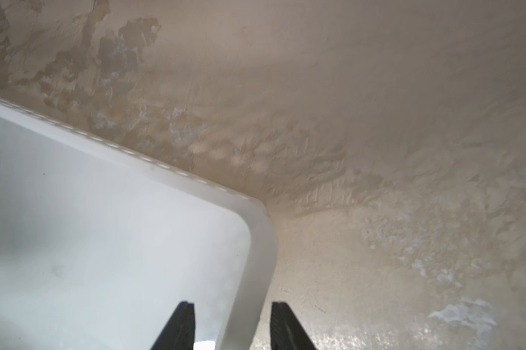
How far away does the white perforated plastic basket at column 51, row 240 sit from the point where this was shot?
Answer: It's roughly 22.5 centimetres from the lens.
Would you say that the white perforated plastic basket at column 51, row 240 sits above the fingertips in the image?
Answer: Yes.
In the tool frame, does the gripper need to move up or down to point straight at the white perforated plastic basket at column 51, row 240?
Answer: Move the gripper down.
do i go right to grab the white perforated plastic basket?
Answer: No
